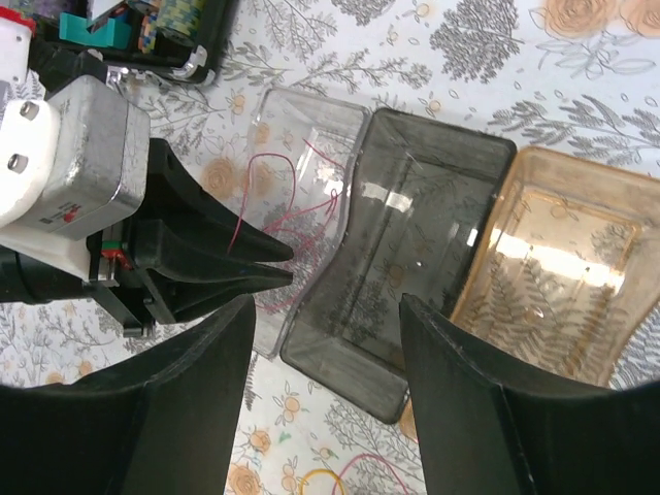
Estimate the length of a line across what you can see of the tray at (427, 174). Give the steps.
True span ≈ 15.8 cm
Edges: (341, 394), (448, 125)
Apparent span = √((448 − 341)² + (394 − 125)²) = 289 px
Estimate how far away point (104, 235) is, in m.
0.166
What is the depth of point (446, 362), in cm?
9.0
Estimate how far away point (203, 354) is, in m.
0.090
